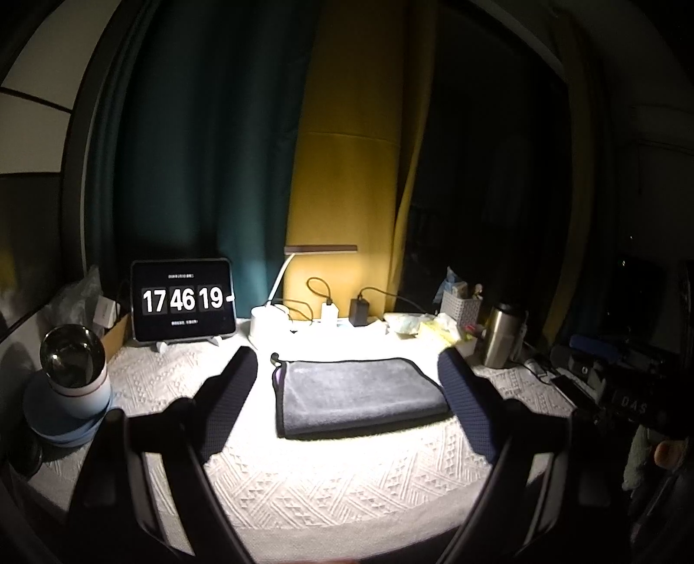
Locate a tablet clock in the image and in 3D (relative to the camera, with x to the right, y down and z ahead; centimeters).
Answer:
[183,300], at (-36.6, 4.5, 52.3)

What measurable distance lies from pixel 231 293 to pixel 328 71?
0.591m

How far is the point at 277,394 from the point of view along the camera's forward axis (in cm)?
43.3

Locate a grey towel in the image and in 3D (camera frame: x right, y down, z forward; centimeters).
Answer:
[360, 393], at (3.0, 21.2, 46.7)

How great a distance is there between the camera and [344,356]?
598 mm

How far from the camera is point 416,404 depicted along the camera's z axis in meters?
0.418

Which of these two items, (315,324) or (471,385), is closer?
(471,385)

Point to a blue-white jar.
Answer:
(72, 391)

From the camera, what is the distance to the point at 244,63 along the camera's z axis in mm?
447

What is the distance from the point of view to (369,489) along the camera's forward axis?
270 mm

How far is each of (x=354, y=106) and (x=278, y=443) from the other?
2.258ft

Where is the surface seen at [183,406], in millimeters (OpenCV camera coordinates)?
(-53, 42, 69)

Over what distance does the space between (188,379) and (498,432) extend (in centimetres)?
50.6

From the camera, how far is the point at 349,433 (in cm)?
37.2

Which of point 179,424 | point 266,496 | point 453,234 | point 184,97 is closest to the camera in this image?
point 179,424

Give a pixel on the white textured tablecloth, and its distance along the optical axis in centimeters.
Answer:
(330, 473), 29.2 centimeters

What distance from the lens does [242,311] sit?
0.666 m

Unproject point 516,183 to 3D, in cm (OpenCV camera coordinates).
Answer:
(68.7, -38.5, 85.2)

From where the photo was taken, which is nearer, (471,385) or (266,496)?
(471,385)

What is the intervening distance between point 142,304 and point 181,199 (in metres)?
0.261

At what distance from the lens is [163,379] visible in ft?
1.273
